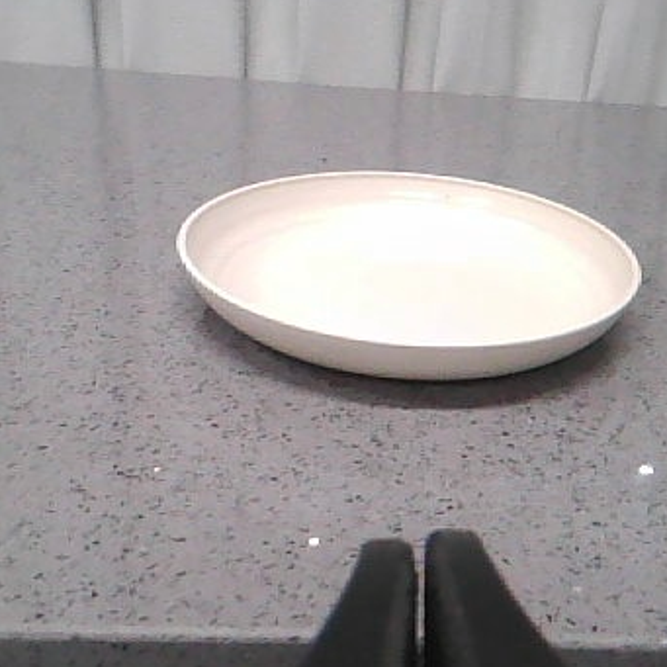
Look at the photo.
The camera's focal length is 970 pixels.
Q: how much left or right till im lined up with the white plate located at [390, 274]
(Unit: meters) Count left as positive.
A: 0.005
Q: How far ahead of your fingertips is the white plate located at [390, 274], counting only the way the gripper faces? (Unit: meters)
A: 0.323
